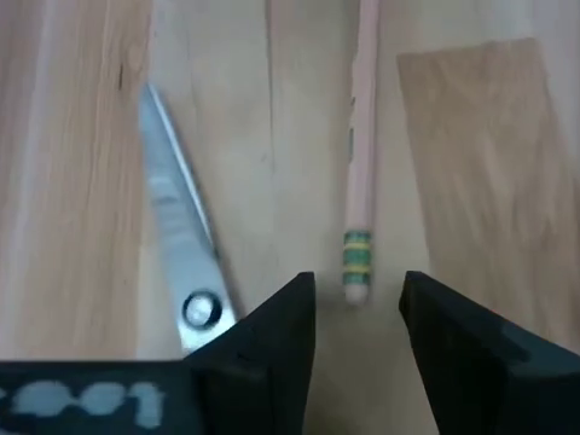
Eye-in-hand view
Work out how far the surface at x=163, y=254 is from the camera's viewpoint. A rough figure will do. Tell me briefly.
The camera depth at the surface at x=163, y=254 is 0.12 m.
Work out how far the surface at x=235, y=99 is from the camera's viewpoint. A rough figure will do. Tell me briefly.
The camera depth at the surface at x=235, y=99 is 0.13 m.
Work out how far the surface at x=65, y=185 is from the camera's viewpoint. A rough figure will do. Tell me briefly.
The camera depth at the surface at x=65, y=185 is 0.14 m.
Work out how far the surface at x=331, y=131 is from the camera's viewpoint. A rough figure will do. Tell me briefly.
The camera depth at the surface at x=331, y=131 is 0.12 m.
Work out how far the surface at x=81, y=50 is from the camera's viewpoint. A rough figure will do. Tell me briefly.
The camera depth at the surface at x=81, y=50 is 0.15 m.
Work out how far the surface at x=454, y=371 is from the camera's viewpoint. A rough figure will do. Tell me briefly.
The camera depth at the surface at x=454, y=371 is 0.07 m.
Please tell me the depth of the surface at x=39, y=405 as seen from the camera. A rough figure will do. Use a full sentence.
In this image, the depth of the surface at x=39, y=405 is roughly 0.04 m.
